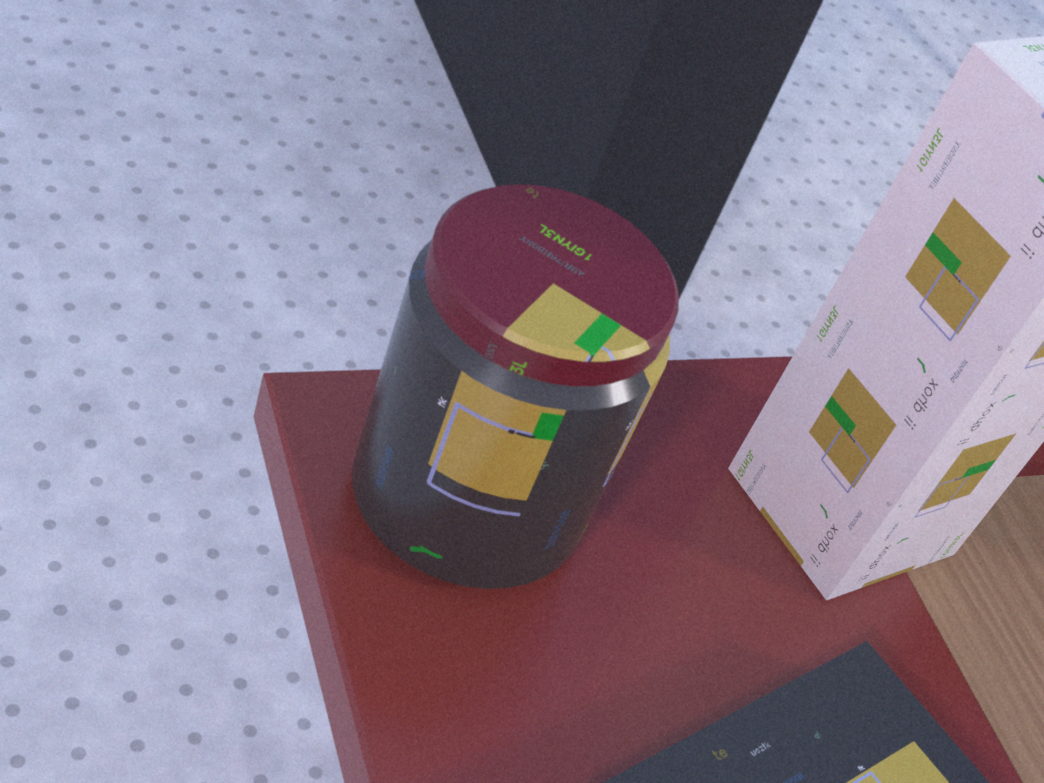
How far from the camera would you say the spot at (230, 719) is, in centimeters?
122 centimeters
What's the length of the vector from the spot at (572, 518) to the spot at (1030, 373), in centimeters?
16 centimeters
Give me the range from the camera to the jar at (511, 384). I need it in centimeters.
45 centimeters
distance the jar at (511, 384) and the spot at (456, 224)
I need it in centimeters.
6 centimeters
